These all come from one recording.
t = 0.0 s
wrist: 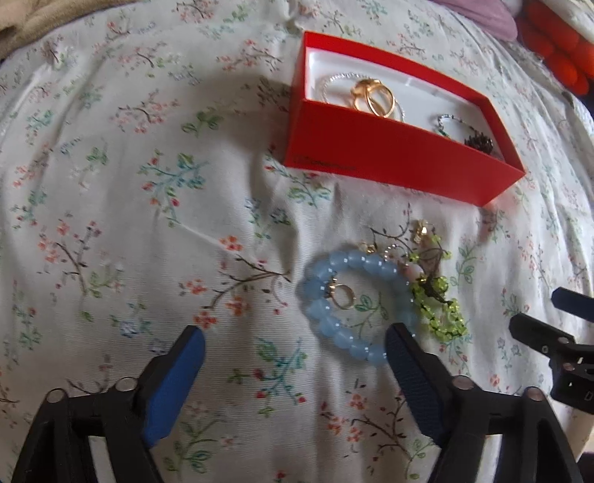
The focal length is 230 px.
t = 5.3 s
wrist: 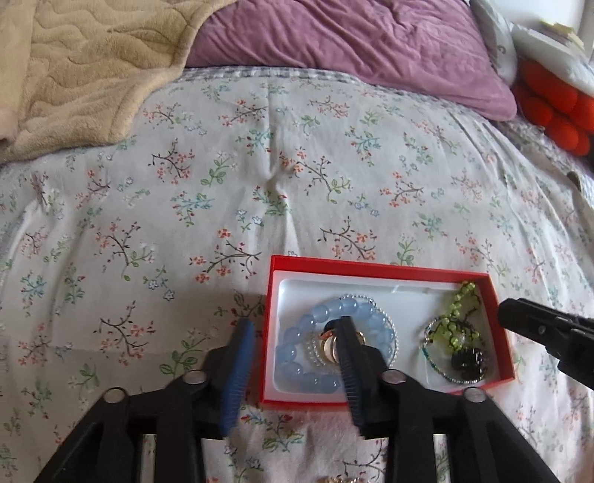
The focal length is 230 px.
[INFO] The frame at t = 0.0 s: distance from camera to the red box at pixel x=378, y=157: 17.2 centimeters
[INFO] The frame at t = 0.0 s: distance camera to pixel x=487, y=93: 27.5 centimeters
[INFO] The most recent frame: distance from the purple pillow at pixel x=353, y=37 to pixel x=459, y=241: 42.2 centimeters
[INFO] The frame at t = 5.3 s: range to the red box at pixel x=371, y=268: 18.9 centimeters
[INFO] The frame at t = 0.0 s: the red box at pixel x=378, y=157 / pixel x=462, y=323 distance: 13.6 centimeters
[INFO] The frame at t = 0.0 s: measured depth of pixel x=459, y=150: 15.4 centimeters
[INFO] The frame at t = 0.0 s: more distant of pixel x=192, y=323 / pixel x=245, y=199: pixel x=245, y=199
